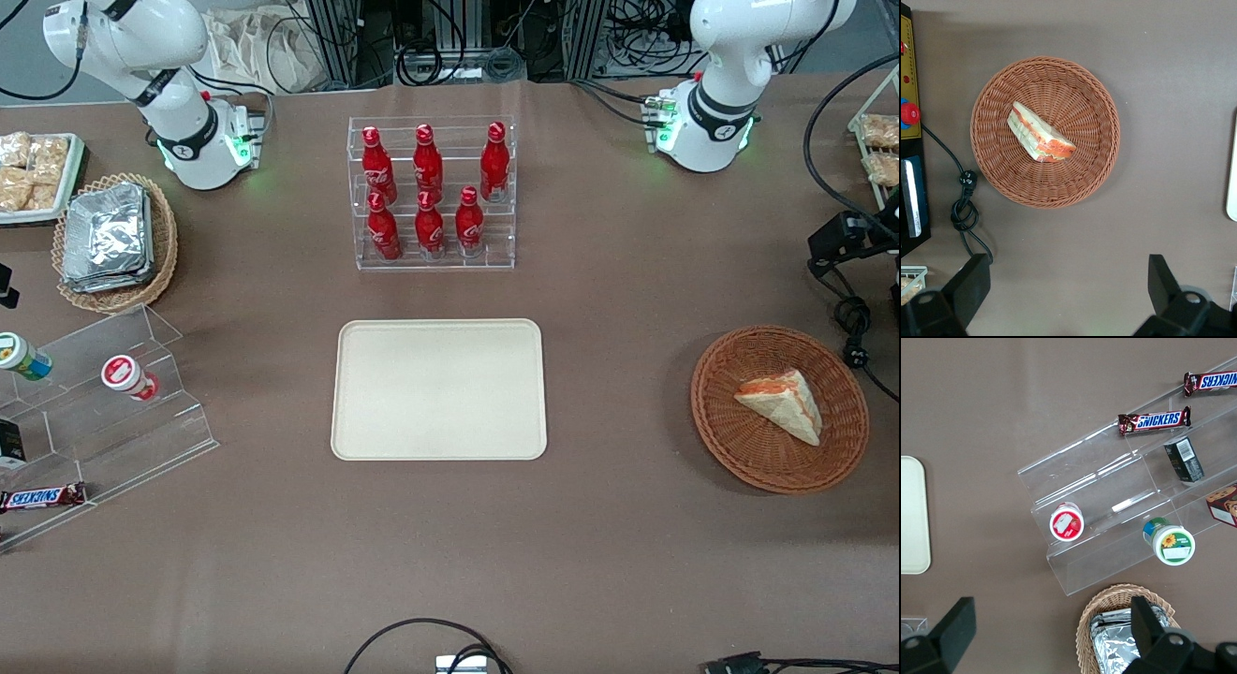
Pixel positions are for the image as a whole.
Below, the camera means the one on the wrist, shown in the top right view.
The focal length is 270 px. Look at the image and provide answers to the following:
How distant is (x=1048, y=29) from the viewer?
0.548m

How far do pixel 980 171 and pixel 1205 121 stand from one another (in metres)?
0.495

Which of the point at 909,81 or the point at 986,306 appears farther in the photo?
the point at 986,306

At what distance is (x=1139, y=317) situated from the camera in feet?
2.100

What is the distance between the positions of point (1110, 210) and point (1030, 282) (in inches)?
10.25

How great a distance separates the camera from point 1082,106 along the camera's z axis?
1.809ft

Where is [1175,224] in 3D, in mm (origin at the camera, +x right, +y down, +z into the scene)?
(240, 127, 591)

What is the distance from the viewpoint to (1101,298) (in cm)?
64.2

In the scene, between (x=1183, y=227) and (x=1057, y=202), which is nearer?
(x=1057, y=202)

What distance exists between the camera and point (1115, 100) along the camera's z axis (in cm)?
55.8

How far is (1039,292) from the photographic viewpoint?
654 millimetres

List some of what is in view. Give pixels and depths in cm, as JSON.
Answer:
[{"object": "reddish-brown basket", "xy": [1074, 188], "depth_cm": 56.1}, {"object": "sandwich", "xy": [1040, 132], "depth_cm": 46.9}]

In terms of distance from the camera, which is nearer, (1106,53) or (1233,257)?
(1106,53)

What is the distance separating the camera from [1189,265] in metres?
0.605

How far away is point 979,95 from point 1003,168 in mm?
152

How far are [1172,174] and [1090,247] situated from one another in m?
0.247

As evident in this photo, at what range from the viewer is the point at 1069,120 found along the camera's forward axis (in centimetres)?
55.6

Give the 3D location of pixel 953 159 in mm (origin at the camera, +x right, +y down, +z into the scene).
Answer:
(-250, -17, 613)
